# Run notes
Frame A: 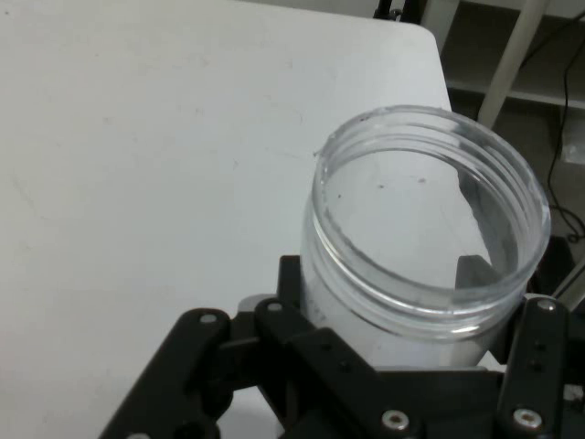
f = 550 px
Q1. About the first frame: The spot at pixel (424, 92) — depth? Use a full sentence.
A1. From where the picture was taken, the spot at pixel (424, 92) is about 0.610 m away.

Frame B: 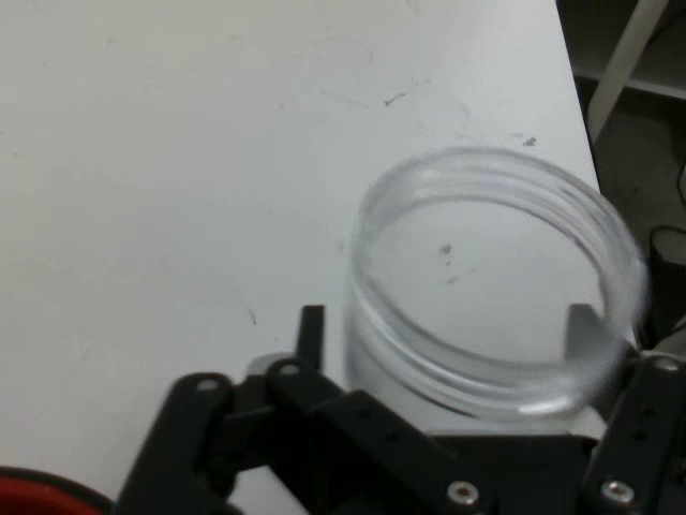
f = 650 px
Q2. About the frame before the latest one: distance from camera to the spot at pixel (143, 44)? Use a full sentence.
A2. The spot at pixel (143, 44) lies at roughly 0.612 m from the camera.

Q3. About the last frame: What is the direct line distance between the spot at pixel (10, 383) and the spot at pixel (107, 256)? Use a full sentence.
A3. The estimated distance from the spot at pixel (107, 256) to the spot at pixel (10, 383) is 0.080 m.

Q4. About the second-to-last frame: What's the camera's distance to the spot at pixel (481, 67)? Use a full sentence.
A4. The distance from the camera to the spot at pixel (481, 67) is 1.252 m.

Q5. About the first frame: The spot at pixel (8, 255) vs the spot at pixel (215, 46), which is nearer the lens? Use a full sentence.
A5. When the spot at pixel (8, 255) and the spot at pixel (215, 46) are compared by distance to the camera, the closer is the spot at pixel (8, 255).

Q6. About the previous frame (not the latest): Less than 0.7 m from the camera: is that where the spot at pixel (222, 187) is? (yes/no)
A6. Yes

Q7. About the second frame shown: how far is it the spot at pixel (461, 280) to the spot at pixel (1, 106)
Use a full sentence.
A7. The distance separating the spot at pixel (461, 280) and the spot at pixel (1, 106) is roughly 0.302 m.

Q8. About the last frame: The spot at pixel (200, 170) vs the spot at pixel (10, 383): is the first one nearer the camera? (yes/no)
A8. No

